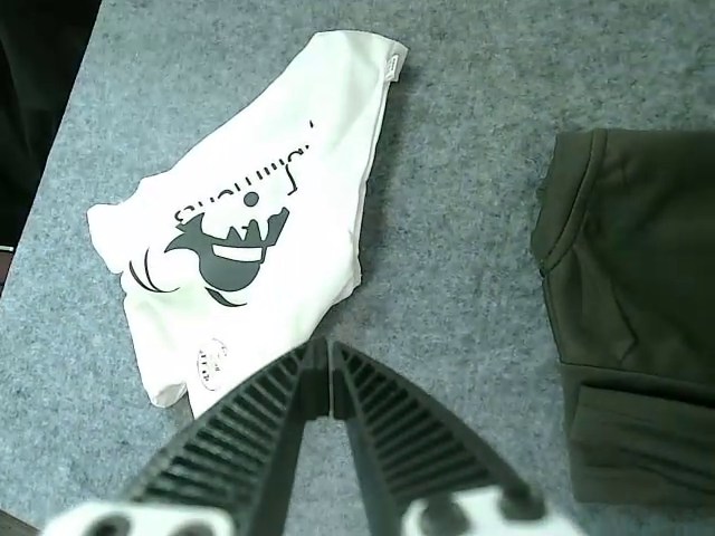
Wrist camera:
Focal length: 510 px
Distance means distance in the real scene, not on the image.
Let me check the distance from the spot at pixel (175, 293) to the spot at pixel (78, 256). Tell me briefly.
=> roughly 87 mm
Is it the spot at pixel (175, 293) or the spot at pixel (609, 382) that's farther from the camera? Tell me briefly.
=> I think the spot at pixel (175, 293).
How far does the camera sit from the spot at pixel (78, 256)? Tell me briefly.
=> 323 mm or so.
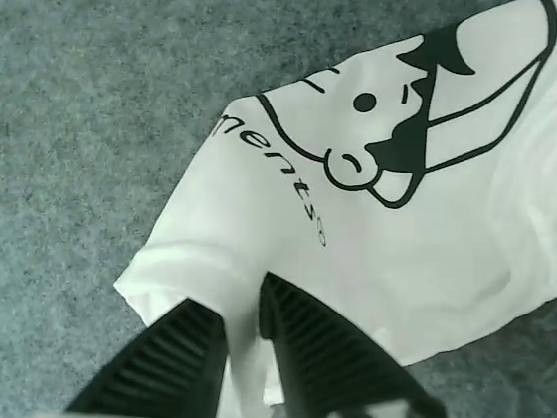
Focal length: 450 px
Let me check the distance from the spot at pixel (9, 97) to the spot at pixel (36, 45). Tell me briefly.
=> roughly 25 mm
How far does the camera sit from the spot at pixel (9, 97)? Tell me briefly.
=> 192 mm or so.
